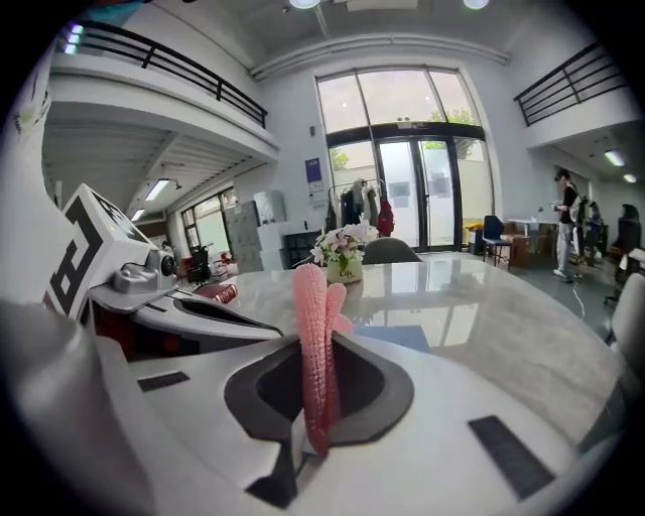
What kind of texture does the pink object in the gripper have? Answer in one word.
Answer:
Bumpy
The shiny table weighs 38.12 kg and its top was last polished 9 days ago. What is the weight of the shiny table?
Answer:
The shiny table weighs 38.12 kg.
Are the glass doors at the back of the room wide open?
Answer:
No, the glass doors look closed.
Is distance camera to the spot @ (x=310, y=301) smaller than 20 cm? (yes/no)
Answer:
Yes.
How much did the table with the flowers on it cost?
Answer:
Can't tell from the photo.
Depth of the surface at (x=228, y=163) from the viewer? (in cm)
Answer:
Approximately 292 cm.
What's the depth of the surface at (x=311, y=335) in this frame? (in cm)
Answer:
Approximately 8 cm.
